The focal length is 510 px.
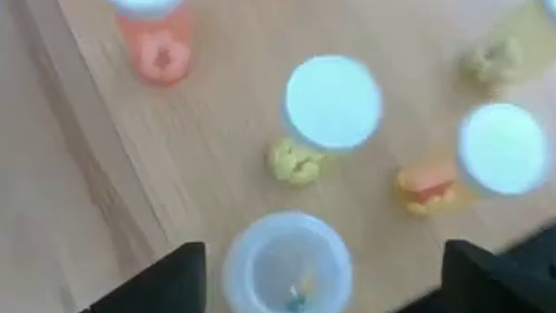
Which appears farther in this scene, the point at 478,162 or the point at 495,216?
the point at 495,216

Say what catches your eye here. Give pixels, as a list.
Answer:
- pale-capped bottle [287, 272]

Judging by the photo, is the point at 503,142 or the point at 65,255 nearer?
the point at 503,142

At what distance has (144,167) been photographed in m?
0.19

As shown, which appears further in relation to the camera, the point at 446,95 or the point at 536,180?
the point at 446,95

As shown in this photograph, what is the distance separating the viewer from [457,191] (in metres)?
0.19

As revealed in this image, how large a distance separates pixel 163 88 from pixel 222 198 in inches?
1.88

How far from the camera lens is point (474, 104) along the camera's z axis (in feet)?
0.69

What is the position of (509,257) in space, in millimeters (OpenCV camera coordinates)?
(89, 39, 193)

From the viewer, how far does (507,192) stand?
0.14 m

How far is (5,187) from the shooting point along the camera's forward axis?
1.048 ft

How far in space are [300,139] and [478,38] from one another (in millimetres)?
124

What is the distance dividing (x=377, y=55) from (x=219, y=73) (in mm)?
64

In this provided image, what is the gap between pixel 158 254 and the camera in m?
0.32

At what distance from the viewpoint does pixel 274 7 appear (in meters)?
0.21

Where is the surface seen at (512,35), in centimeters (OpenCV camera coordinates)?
(8.7, -4.5, 19.0)

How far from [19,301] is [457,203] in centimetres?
25.7

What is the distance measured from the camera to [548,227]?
0.651 ft
